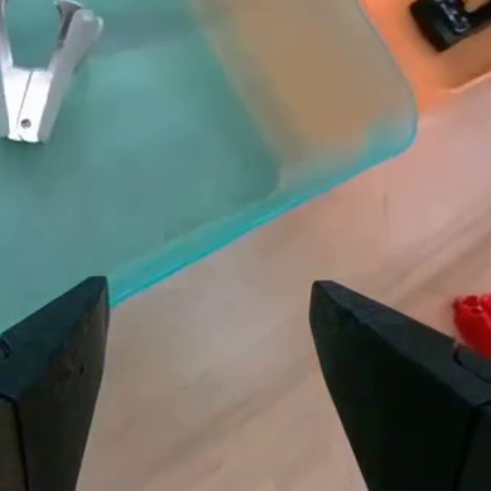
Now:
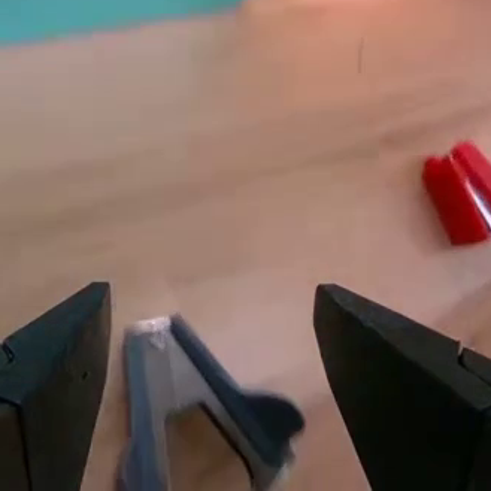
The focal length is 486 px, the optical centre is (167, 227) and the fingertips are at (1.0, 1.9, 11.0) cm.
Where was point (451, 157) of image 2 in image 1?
[481, 306]
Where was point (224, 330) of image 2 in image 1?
out of view
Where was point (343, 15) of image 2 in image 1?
[370, 174]
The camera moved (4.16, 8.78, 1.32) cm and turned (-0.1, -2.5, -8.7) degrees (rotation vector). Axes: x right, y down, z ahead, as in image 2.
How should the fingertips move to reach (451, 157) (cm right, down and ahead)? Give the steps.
Match in image 1: (481, 306)
Lens distortion: small
Corrected for the turn = (481, 306) rotated by (0.1, 2.5, 8.7) degrees = (496, 357)
Parallax in y = 357 − 157 = 200 px
Pixels from centre = 357 − 227 = 130 px
Depth = (focal length × move down − pixels from centre × move ahead) / parallax = (486 × 8.78 − 130 × 1.32) / 200 = (4267.08 − 171.6) / 200 = 4095.48 / 200 = 20.5 cm
Right of the camera = (x − centre x) × depth / focal length = (451 − 167) × 20.5 / 486 = 12.0 cm
Down from the camera = (y − centre y) × depth / focal length = (157 − 227) × 20.5 / 486 = -3.0 cm
Offset = (right, down, depth) − fingertips = (12.0, -3.0, 20.5) − (1.0, 1.9, 11.0) = (11.0, -4.9, 9.5) cm
Would closing now pinch that exact spot? no
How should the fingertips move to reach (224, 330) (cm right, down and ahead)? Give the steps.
Match in image 1: out of view, so can't triangulate
Depth ≈ 17.1 cm
Right of the camera = (x − centre x) × depth / focal length = (224 − 167) × 17.1 / 486 = 2.0 cm
Down from the camera = (y − centre y) × depth / focal length = (330 − 227) × 17.1 / 486 = 3.6 cm
Offset = (right, down, depth) − fingertips = (2.0, 3.6, 17.1) − (1.0, 1.9, 11.0) = (1.0, 1.7, 6.1) cm
Would closing now pinch that exact spot? no
